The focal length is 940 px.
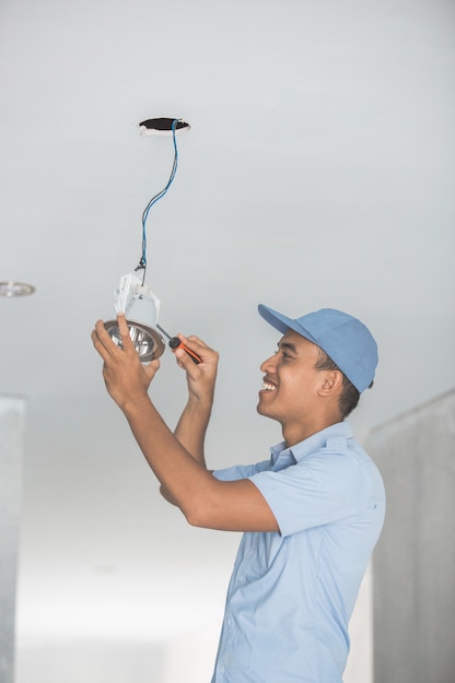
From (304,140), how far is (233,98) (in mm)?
284

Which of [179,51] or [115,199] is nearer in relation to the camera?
[179,51]

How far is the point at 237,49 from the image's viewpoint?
203cm

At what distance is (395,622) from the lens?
17.0 ft

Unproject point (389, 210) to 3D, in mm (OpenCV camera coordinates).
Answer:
(493, -398, 2854)

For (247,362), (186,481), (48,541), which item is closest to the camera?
(186,481)

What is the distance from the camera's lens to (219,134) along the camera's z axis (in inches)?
95.0

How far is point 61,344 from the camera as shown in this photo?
411 cm

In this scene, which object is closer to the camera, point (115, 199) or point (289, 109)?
point (289, 109)

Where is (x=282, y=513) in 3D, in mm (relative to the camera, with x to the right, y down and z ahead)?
(106, 330, 1811)

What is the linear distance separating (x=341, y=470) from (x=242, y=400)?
2.87 metres

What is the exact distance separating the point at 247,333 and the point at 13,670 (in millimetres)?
2259

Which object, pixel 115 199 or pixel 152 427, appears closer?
pixel 152 427

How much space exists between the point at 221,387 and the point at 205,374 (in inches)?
92.8

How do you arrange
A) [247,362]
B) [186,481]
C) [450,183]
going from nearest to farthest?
[186,481]
[450,183]
[247,362]

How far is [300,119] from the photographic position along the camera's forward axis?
234cm

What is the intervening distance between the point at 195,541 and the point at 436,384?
244 centimetres

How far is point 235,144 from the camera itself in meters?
2.46

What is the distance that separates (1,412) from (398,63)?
347 centimetres

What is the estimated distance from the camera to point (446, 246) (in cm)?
313

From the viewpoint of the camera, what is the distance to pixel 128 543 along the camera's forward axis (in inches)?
255

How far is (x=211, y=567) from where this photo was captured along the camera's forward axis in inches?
272

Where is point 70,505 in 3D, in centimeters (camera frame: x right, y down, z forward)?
(-100, 105, 600)
